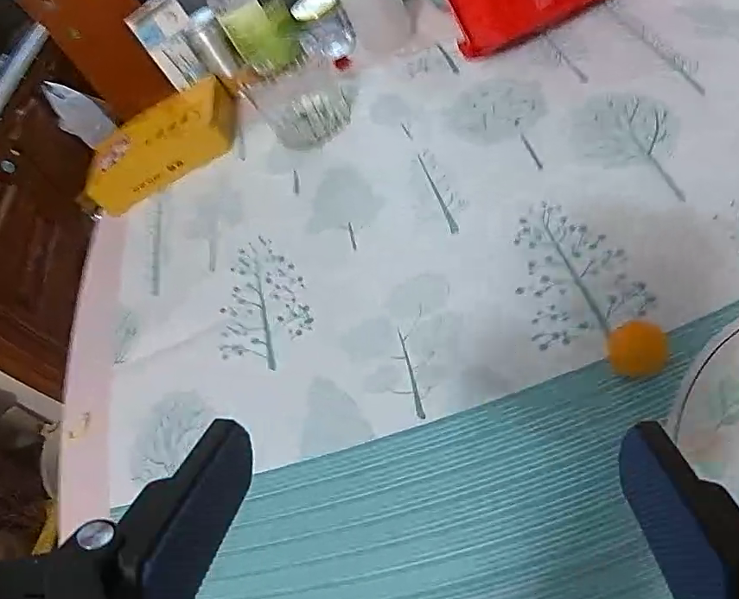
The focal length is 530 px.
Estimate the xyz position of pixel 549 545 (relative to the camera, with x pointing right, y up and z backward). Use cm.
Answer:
(9.7, -13.9, -26.2)

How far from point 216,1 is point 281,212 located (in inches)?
10.21

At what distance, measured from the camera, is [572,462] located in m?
0.280

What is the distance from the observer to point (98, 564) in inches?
2.78

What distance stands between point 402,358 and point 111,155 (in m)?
0.450

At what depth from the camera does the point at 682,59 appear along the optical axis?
0.392 m

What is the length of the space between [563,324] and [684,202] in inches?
5.26

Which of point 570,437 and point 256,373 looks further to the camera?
point 256,373

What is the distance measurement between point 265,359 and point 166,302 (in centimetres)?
14.0

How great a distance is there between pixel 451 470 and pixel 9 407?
4.644 ft

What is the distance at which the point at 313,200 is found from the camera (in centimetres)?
46.2

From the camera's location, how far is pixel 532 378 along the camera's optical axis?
314 millimetres

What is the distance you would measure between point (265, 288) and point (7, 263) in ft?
3.870

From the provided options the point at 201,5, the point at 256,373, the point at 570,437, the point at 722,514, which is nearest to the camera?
the point at 722,514

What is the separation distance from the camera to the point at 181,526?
0.085m

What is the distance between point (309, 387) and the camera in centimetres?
37.0

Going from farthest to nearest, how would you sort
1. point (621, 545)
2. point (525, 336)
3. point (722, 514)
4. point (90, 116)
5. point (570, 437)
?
point (90, 116) > point (525, 336) > point (570, 437) > point (621, 545) > point (722, 514)

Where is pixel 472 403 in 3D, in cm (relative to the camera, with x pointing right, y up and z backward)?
(6.3, -6.5, -32.1)

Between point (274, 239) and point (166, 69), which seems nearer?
point (274, 239)

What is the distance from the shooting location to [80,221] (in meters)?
1.546

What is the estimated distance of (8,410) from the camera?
1215mm

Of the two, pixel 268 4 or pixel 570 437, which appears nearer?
pixel 570 437

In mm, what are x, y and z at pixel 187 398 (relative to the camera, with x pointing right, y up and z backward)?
(-147, -79, -407)
